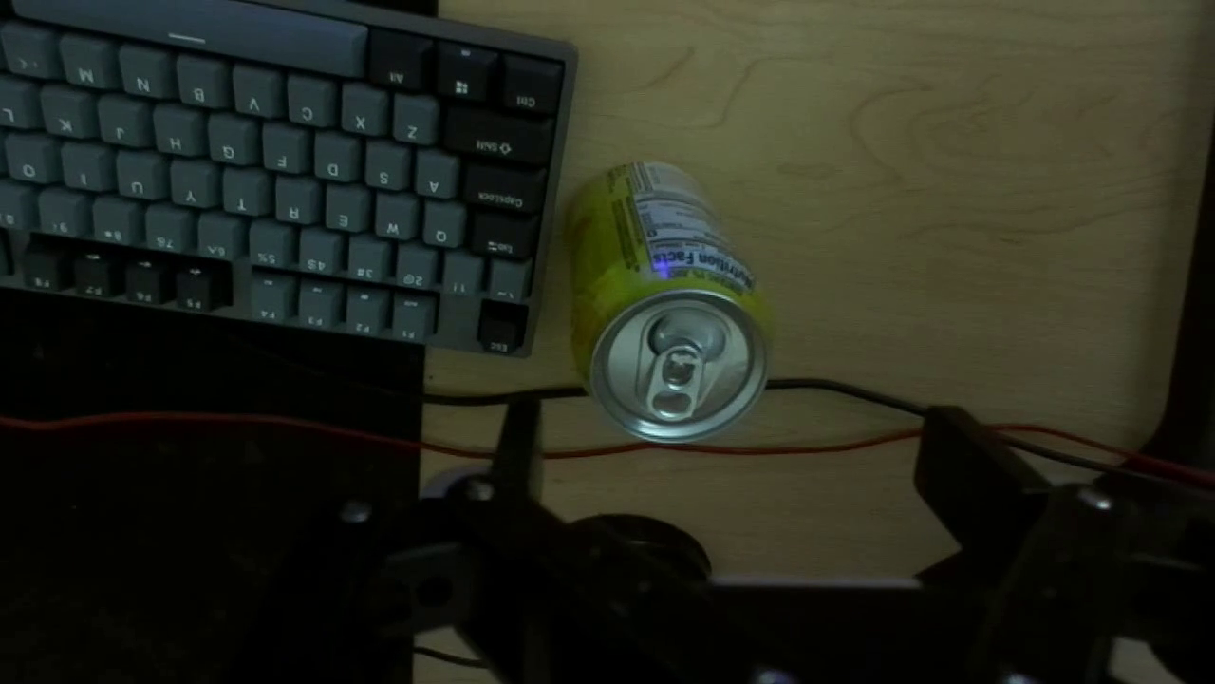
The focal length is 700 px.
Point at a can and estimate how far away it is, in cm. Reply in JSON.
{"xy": [672, 335], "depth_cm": 21.5}
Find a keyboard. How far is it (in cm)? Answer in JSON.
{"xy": [280, 160], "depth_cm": 27.2}
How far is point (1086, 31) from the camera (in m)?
0.288
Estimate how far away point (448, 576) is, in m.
0.113
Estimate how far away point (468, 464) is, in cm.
38.1
